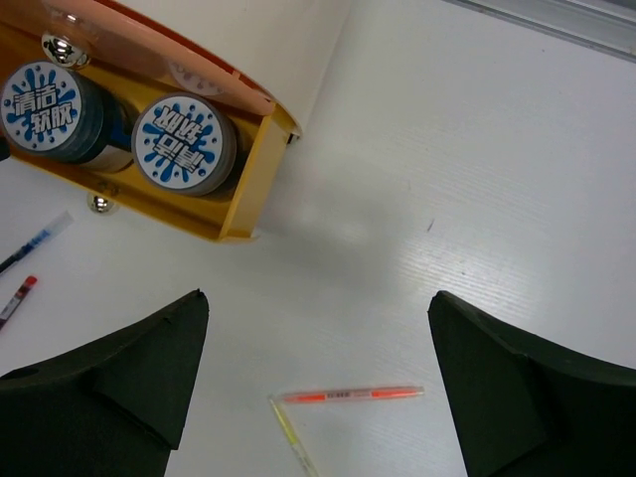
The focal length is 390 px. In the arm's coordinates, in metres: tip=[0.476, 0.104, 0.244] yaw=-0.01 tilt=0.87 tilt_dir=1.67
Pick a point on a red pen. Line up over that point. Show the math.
Red pen: pixel (32, 280)
Where the gripper would land: (352, 265)
Error right in the image ~ -0.368 m
Error up in the image ~ -0.018 m
Image right, in the arm's axes = (cos(yaw), sin(yaw)) = (cos(-0.01), sin(-0.01)) = (1.000, -0.010)
Image up, in the arm's axes = (-sin(yaw), cos(yaw)) = (0.010, 1.000)
Move = error right * image right + error up * image up = -0.368 * (1.000, -0.010) + (-0.018) * (0.010, 1.000) = (-0.368, -0.014) m
New position = tip + move = (0.476, 0.104) + (-0.368, -0.014) = (0.108, 0.090) m
Length of the move = sqrt((-0.368)**2 + (-0.014)**2) = 0.368 m
Lined up already (within 0.02 m)? 0.368 >= 0.02, so no
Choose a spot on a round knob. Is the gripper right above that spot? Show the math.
Round knob: pixel (65, 55)
Where the gripper would land: (352, 265)
Error right in the image ~ -0.142 m
Error up in the image ~ 0.124 m
Image right, in the arm's axes = (cos(yaw), sin(yaw)) = (cos(-0.01), sin(-0.01)) = (1.000, -0.010)
Image up, in the arm's axes = (-sin(yaw), cos(yaw)) = (0.010, 1.000)
Move = error right * image right + error up * image up = -0.142 * (1.000, -0.010) + 0.124 * (0.010, 1.000) = (-0.141, 0.125) m
New position = tip + move = (0.476, 0.104) + (-0.141, 0.125) = (0.335, 0.229) m
Length of the move = sqrt((-0.141)**2 + 0.125**2) = 0.188 m
Lined up (within 0.02 m)? 0.188 >= 0.02, so no
